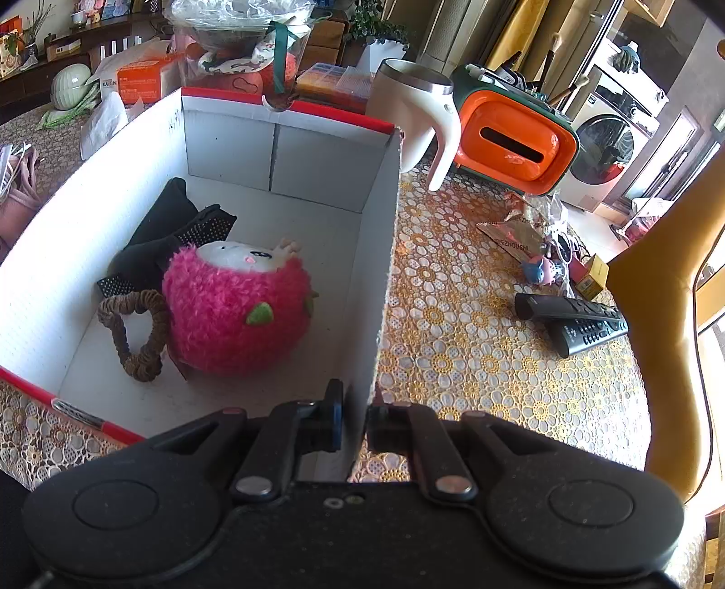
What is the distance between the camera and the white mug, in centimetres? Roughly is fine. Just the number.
33
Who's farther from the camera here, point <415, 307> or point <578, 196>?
point <578, 196>
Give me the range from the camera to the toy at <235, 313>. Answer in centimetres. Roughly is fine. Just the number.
16
